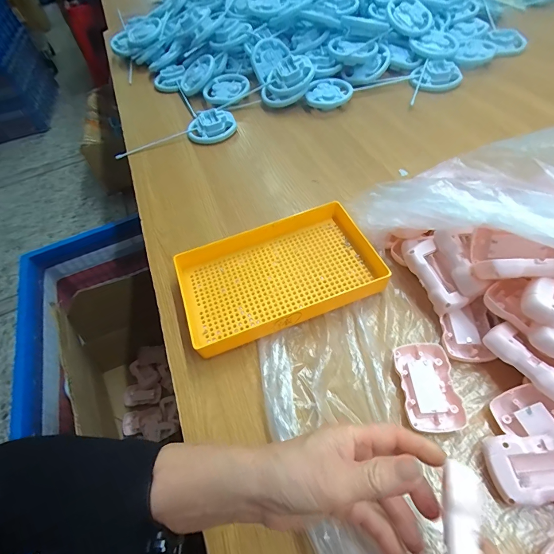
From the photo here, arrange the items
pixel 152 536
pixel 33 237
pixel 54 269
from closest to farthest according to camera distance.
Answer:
1. pixel 152 536
2. pixel 54 269
3. pixel 33 237

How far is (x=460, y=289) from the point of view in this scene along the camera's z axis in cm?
37.3

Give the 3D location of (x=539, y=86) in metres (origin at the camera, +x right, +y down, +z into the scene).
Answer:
(0.545, -0.396, 0.691)

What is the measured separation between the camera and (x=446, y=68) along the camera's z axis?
2.323ft

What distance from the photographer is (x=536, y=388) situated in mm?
310

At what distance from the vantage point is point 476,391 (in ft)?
1.130

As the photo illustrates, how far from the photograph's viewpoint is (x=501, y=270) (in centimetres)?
31.9

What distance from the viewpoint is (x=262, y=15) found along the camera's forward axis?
800 millimetres

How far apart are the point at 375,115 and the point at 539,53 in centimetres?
45.7

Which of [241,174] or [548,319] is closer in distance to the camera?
[548,319]

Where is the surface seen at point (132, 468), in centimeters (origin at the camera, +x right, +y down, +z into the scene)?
(-11.5, 15.2, 26.5)

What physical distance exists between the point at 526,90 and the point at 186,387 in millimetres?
855

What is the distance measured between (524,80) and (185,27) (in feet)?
2.618

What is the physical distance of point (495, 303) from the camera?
0.348m

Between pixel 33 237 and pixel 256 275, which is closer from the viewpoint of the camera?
pixel 256 275

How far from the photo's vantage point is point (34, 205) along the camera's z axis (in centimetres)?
193.6

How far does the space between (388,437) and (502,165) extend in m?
0.380

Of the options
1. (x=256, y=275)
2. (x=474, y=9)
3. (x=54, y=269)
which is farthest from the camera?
(x=54, y=269)

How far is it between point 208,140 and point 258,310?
433mm

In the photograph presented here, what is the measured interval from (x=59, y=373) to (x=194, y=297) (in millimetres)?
754

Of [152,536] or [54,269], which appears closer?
[152,536]

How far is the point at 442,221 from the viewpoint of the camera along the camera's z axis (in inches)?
14.97

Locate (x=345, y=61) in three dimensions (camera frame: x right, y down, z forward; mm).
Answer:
(153, -478, 740)
